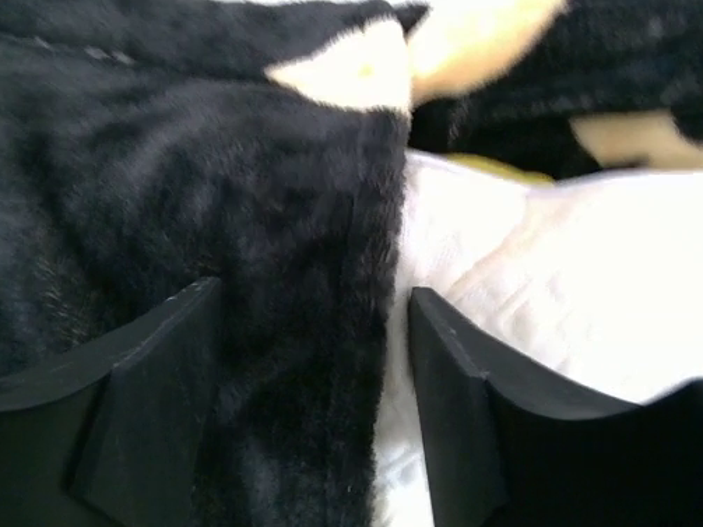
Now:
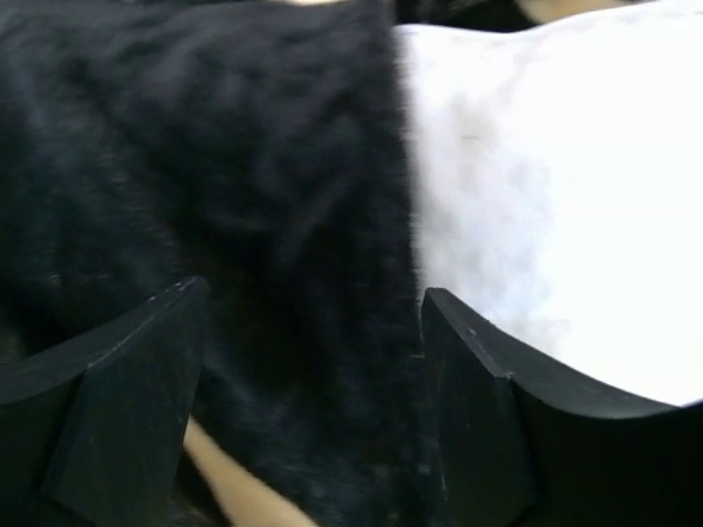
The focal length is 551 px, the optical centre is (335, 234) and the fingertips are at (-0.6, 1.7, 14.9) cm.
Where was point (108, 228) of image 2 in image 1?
[31, 342]
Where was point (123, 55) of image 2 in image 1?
[93, 137]
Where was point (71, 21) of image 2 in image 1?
[45, 84]
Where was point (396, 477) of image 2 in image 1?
out of view
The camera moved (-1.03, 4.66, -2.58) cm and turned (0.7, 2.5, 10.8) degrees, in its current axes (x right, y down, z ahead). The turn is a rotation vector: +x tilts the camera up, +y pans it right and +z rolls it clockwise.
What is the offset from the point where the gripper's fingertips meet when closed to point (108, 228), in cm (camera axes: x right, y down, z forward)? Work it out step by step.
Match in image 1: (31, 342)
Lens distortion: small
Without the rotation = (31, 342) rotated by (-0.7, -2.5, -10.8) degrees = (25, 411)
Disparity in y = 411 - 228 = 183 px
Pixels from centre = 411 - 234 = 177 px
Depth = (focal length × move down - pixels from centre × move ahead) / disparity = (551 × 4.66 - 177 × (-2.58)) / 183 = (2567.66 - (-456.66)) / 183 = 3024.32 / 183 = 16.5 cm
Right of the camera = (x - centre x) × depth / focal length = (108 - 335) × 16.5 / 551 = -6.8 cm
Down from the camera = (y - centre y) × depth / focal length = (228 - 234) × 16.5 / 551 = -0.2 cm
Offset = (right, down, depth) - fingertips = (-6.8, -0.2, 16.5) - (-0.6, 1.7, 14.9) = (-6.2, -1.9, 1.6) cm
Would closing now pinch that exact spot? no
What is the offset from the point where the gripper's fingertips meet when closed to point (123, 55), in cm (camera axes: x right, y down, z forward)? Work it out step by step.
Match in image 1: (93, 137)
Lens distortion: small
Without the rotation = (93, 137) rotated by (-0.7, -2.5, -10.8) degrees = (51, 192)
Disparity in y = 192 - 55 = 137 px
Pixels from centre = 192 - 234 = -42 px
Depth = (focal length × move down - pixels from centre × move ahead) / disparity = (551 × 4.66 - (-42) × (-2.58)) / 137 = (2567.66 - 108.36) / 137 = 2459.3 / 137 = 18.0 cm
Right of the camera = (x - centre x) × depth / focal length = (123 - 335) × 18.0 / 551 = -6.9 cm
Down from the camera = (y - centre y) × depth / focal length = (55 - 234) × 18.0 / 551 = -5.8 cm
Offset = (right, down, depth) - fingertips = (-6.9, -5.8, 18.0) - (-0.6, 1.7, 14.9) = (-6.3, -7.5, 3.1) cm
Would closing now pinch that exact spot? no
